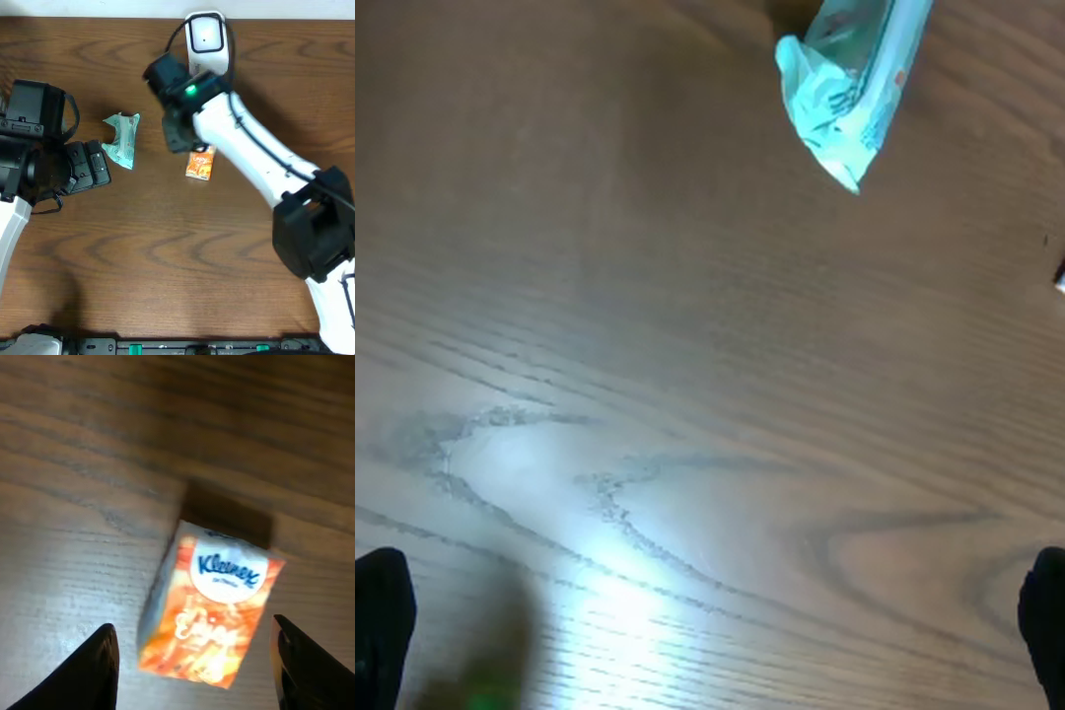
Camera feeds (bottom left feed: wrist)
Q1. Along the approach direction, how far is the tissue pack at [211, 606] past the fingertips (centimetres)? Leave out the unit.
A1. 4.7

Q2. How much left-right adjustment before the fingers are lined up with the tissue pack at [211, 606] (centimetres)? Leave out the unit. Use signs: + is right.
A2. 1.2

